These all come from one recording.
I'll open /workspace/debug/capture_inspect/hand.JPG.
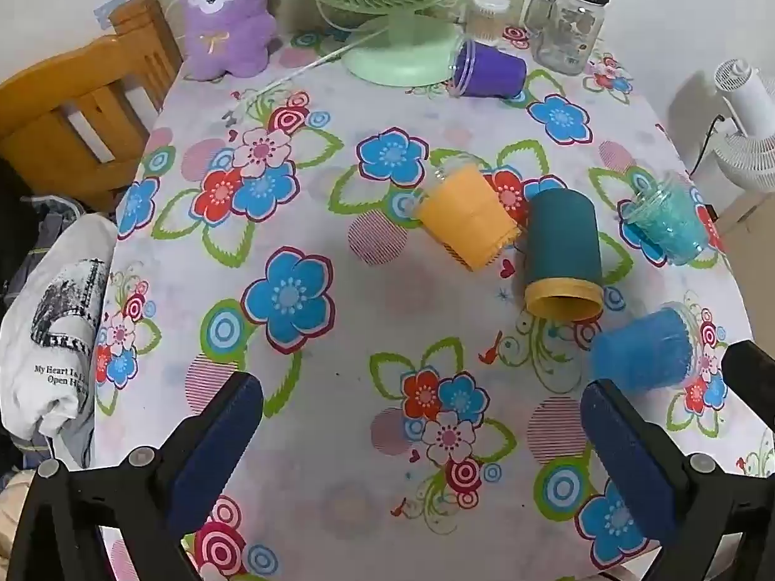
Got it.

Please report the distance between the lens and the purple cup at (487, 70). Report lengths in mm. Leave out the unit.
392
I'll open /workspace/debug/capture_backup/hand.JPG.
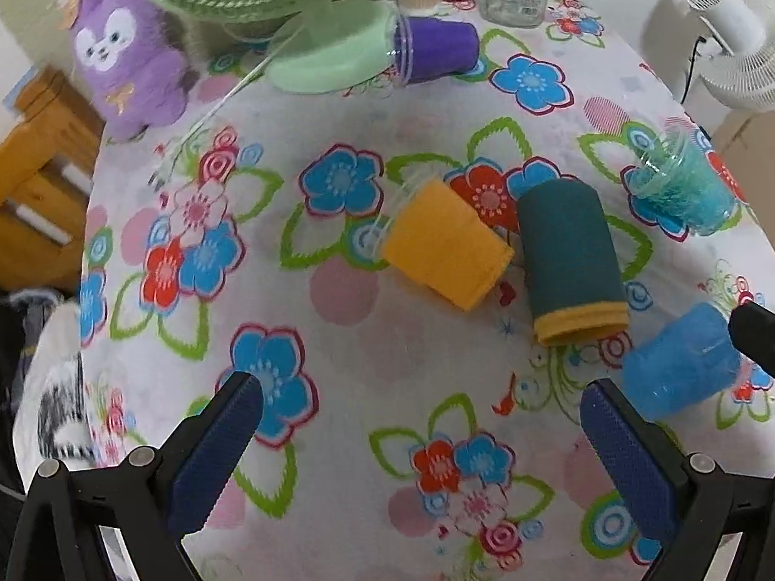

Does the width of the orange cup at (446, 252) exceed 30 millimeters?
yep
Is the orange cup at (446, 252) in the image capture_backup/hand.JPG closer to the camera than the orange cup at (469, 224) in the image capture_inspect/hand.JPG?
yep
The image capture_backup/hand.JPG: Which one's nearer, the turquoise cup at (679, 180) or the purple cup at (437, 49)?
turquoise cup
